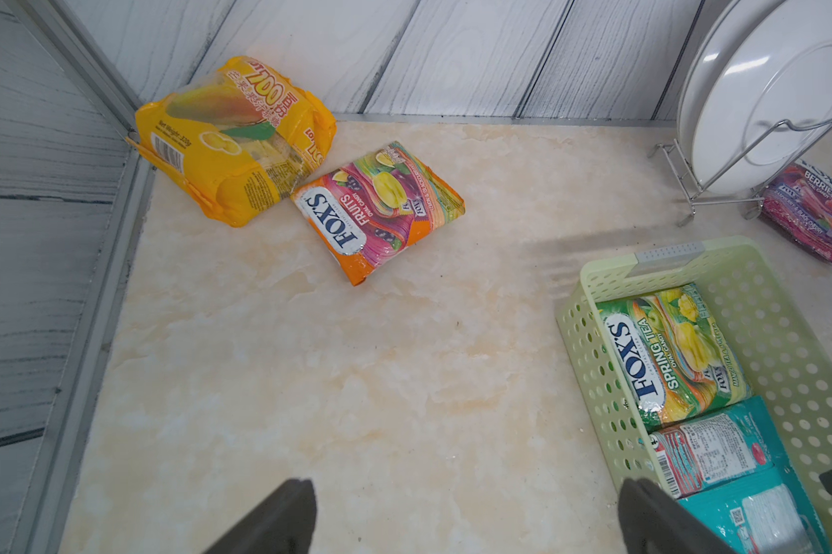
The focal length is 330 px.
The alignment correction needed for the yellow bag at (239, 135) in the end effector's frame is 227 millimeters to the left and 74 millimeters up.
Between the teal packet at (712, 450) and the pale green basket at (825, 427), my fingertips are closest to the teal packet.
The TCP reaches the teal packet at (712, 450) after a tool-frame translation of 230 millimeters to the right, 161 millimeters down and 149 millimeters forward.
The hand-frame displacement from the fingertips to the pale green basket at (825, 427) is 324 millimeters to the right, 137 millimeters down and 151 millimeters forward.
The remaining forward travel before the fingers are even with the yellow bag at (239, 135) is 318 millimeters.
